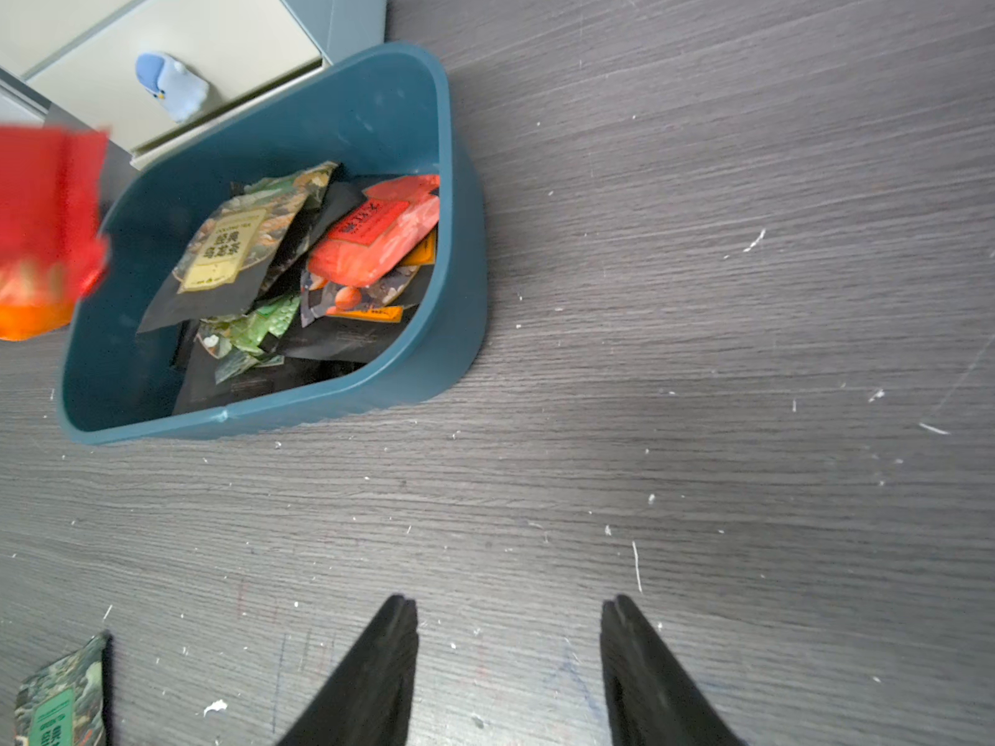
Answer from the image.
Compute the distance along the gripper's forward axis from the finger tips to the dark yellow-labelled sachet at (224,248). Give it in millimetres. 151 millimetres
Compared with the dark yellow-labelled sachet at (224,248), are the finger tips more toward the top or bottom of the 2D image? bottom
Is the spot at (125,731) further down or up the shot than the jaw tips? down
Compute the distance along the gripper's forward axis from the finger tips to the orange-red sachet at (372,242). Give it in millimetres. 135 millimetres
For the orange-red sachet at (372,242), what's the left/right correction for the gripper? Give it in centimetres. 7.0 centimetres to the left
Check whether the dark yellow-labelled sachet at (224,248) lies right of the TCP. no
